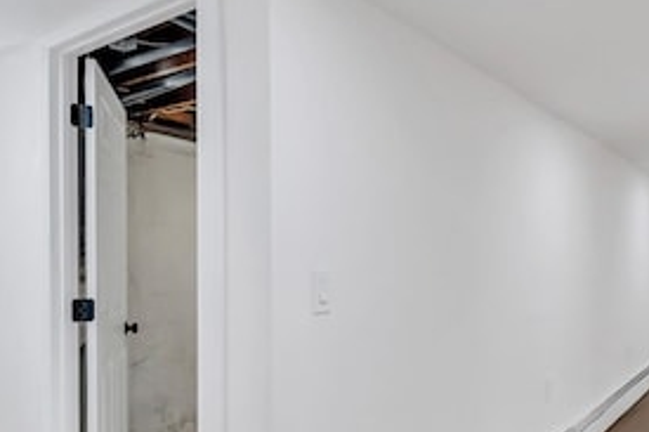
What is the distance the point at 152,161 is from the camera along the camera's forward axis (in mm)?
4158

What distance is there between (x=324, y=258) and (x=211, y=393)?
556mm

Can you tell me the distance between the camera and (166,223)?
13.9ft

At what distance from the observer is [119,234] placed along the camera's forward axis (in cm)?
300

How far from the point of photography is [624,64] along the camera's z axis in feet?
9.76

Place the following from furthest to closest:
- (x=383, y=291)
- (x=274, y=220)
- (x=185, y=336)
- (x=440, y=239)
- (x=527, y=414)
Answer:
(x=185, y=336) → (x=527, y=414) → (x=440, y=239) → (x=383, y=291) → (x=274, y=220)

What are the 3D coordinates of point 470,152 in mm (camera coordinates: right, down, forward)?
(697, -287, 2889)

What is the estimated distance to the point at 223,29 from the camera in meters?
1.90

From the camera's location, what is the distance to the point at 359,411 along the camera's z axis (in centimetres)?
203

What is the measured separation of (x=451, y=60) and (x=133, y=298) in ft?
8.38

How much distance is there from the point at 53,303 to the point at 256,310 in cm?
120

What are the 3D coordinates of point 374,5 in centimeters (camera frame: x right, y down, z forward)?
(18, -75, 225)

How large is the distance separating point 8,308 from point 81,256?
0.46 m

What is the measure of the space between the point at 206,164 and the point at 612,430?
414 cm

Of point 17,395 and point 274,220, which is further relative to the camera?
point 17,395

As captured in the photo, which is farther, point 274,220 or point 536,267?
point 536,267

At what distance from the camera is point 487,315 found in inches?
117

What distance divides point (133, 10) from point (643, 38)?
209 centimetres

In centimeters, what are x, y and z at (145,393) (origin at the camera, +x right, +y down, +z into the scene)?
(-124, 123, 398)

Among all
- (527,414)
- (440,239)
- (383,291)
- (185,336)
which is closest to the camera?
(383,291)

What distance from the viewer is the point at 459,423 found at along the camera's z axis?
2641 mm

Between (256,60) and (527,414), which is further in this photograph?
(527,414)

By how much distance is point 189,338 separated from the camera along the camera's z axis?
430cm
